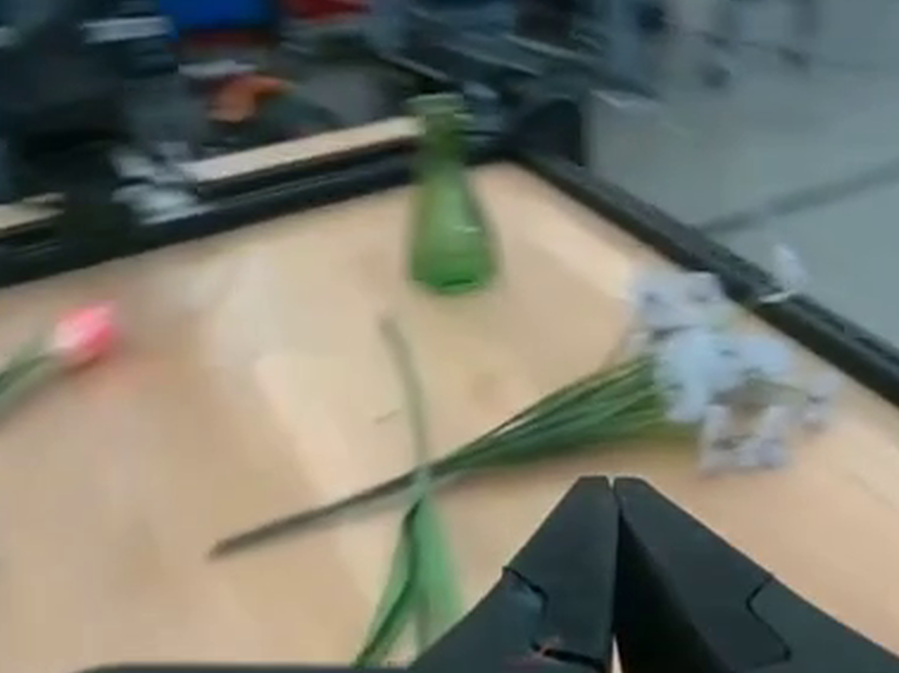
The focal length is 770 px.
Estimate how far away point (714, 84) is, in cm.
373.6
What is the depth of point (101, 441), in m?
0.433
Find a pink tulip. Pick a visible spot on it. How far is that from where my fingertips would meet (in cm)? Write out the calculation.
Where the fingertips would meet: pixel (617, 502), depth ≈ 10.9 cm
Pink tulip: pixel (82, 341), depth ≈ 48.8 cm
Forward = object depth − fingertip depth = 48.8 − 10.9 = 37.9 cm
Right of the fingertips ≈ -30.5 cm
Down from the fingertips ≈ -3.8 cm
Total distance = √(forward² + right² + down²) = √(37.9² + (-30.5)² + (-3.8)²) = 48.8 cm
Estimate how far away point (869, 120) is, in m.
3.280
